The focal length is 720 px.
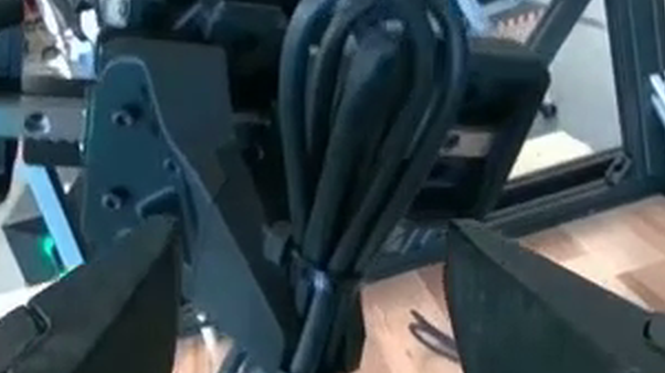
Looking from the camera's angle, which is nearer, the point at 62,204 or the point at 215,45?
the point at 215,45

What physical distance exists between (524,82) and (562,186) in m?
0.510

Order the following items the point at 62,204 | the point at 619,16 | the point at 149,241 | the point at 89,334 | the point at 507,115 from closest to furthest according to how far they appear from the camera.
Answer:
the point at 89,334, the point at 149,241, the point at 507,115, the point at 619,16, the point at 62,204

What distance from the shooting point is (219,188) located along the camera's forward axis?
0.485ft

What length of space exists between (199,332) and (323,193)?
21.27 inches

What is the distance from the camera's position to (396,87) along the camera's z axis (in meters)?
0.110

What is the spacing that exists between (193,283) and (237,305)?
1.9 centimetres

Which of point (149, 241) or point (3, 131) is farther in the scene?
point (3, 131)

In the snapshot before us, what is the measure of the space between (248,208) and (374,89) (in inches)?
1.88

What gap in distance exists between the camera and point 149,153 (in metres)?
0.170

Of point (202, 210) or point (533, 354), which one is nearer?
point (533, 354)

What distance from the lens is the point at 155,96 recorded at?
157 millimetres

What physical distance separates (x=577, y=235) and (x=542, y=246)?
3.2 centimetres

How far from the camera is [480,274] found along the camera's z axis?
0.097 m

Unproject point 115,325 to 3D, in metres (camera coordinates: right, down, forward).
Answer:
(-0.021, 0.014, 0.070)

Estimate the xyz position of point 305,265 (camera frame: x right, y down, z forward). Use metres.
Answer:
(-0.005, 0.014, 0.128)

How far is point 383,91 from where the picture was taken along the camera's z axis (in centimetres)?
11.0

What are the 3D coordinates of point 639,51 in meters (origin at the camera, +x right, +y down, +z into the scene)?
(0.253, -0.113, 0.613)

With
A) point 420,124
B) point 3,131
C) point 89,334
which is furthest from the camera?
point 3,131

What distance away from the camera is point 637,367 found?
69 millimetres

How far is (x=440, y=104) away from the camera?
0.113 meters

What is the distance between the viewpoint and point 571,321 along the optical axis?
0.078 meters

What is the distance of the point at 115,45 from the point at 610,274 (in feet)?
1.660
